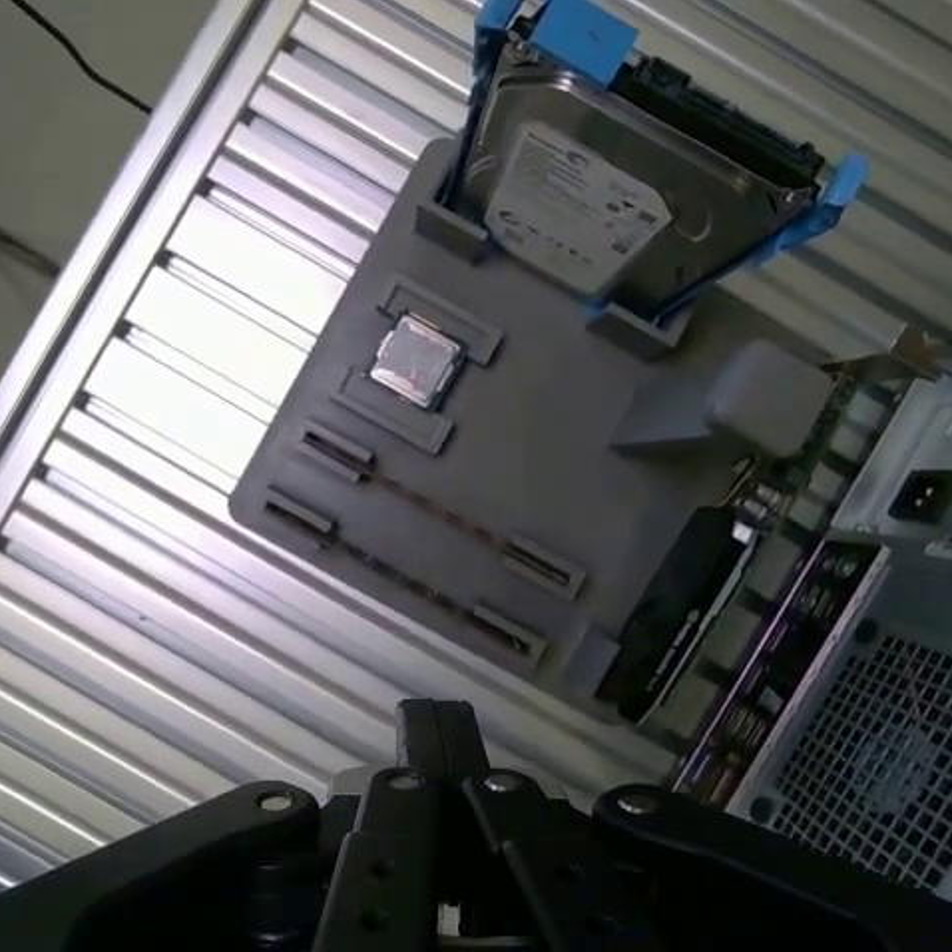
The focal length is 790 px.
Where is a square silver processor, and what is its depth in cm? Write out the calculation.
Pixel: (415, 363)
Endpoints: (383, 341), (450, 380)
Size in pixels = sqrt((450 - 383)^2 + (380 - 341)^2) = 78 px
Physical size ≈ 3.5 cm
Depth = focal length * physical size / size in pixels = 790 * 3.5 / 78 = 35.4 cm
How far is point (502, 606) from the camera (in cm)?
37.0
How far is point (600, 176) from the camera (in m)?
0.260
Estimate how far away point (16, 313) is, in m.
1.161
